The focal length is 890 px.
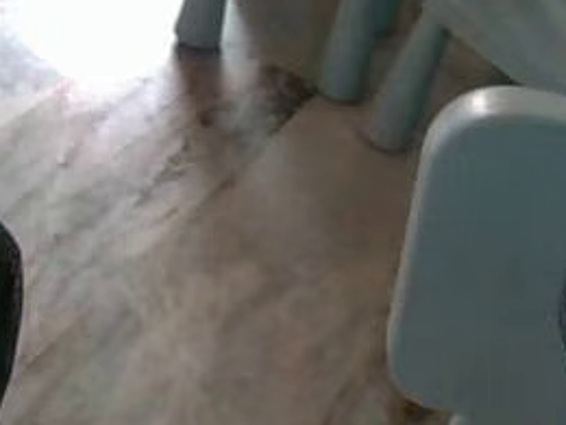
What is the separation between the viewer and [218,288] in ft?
3.491

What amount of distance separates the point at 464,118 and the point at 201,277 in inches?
28.63

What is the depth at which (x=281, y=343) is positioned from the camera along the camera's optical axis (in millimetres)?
1029

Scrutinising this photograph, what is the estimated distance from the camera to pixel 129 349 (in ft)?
3.218

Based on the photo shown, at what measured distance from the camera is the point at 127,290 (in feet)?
3.403

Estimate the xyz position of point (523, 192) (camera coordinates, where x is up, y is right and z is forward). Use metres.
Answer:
(0.008, 0.103, 0.385)

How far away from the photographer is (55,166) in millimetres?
1153

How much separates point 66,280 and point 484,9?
0.625 metres

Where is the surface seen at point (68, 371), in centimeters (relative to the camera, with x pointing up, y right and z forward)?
(-17.3, -23.3, 94.6)

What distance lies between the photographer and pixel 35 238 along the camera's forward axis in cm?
106.2

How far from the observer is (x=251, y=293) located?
107.1 centimetres

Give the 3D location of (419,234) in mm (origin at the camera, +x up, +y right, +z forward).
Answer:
(-10, 62, 405)

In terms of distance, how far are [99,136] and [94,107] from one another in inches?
2.50

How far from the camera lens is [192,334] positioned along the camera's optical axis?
3.318ft

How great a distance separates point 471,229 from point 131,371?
2.102 ft

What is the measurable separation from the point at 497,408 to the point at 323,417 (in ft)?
1.732

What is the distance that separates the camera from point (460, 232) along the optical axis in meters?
0.400
